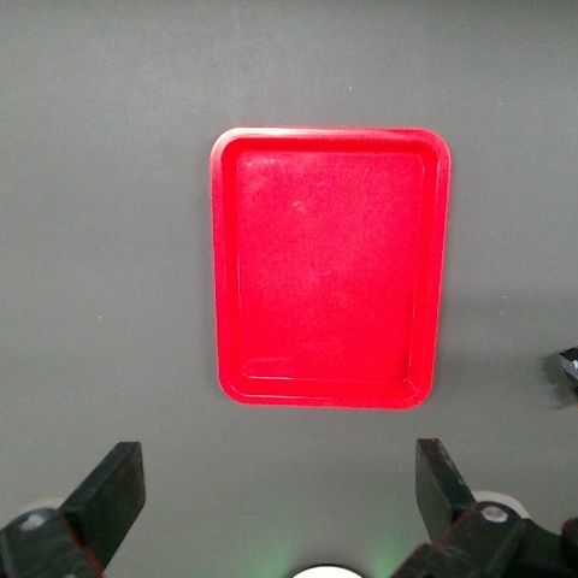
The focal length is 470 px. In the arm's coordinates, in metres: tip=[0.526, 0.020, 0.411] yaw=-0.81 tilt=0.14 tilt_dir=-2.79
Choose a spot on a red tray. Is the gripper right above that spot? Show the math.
Red tray: pixel (330, 266)
Spot straight below the gripper: (322, 270)
Gap right in the picture ~ 0.010 m
Gap up in the picture ~ 0.005 m
Picture right, in the arm's axes = (cos(yaw), sin(yaw)) = (cos(-0.81), sin(-0.81)) = (0.689, -0.724)
Picture up, in the arm's axes = (-sin(yaw), cos(yaw)) = (0.724, 0.689)
Move = gap right * picture right + gap up * picture up = 0.010 * (0.689, -0.724) + 0.005 * (0.724, 0.689) = (0.011, -0.004) m
Goal = tip + move = (0.526, 0.020) + (0.011, -0.004) = (0.537, 0.016) m
Length of the move = sqrt(0.011**2 + (-0.004)**2) = 0.012 m
Lined up (within 0.02 m)? 0.012 < 0.02, so yes
